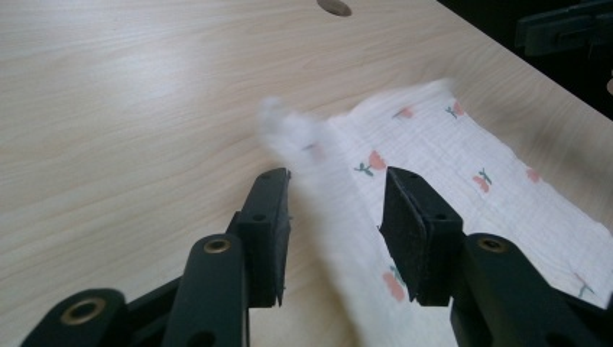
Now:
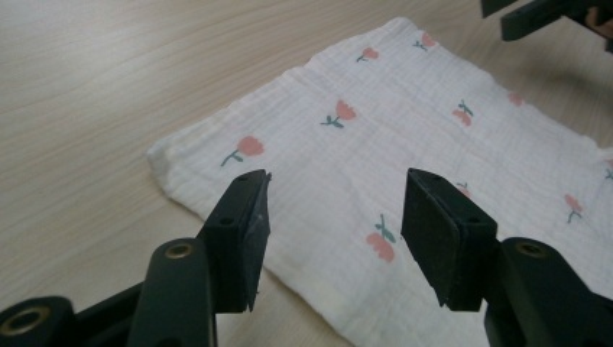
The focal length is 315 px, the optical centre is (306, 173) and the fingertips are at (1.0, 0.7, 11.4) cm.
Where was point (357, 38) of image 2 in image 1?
[398, 95]
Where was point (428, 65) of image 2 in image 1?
[456, 132]
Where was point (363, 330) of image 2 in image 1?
out of view
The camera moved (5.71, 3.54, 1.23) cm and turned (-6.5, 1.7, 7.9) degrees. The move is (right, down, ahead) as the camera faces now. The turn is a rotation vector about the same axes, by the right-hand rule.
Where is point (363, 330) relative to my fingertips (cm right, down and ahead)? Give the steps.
Same point in image 1: out of view, so can't triangulate
Depth ≈ 15.3 cm
Right of the camera = (x − centre x) × depth ÷ focal length = (363 − 306) × 15.3 ÷ 315 = 2.8 cm
Down from the camera = (y − centre y) × depth ÷ focal length = (330 − 173) × 15.3 ÷ 315 = 7.6 cm
From the fingertips = (right, down, depth) − fingertips = (2.8, 7.6, 15.3) − (1.0, 0.7, 11.4) = (1.8, 6.9, 3.9) cm
Between the fingers? no
